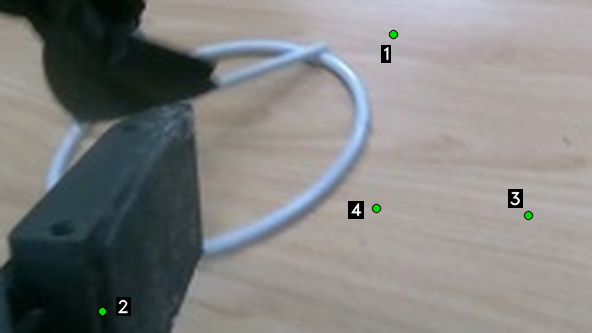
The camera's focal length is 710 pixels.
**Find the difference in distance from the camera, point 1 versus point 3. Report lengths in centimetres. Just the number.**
10.3

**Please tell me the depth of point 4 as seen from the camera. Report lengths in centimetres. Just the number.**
24.9

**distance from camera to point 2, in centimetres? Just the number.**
7.2

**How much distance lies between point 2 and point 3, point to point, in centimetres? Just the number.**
18.4

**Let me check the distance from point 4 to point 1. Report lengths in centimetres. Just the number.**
11.5

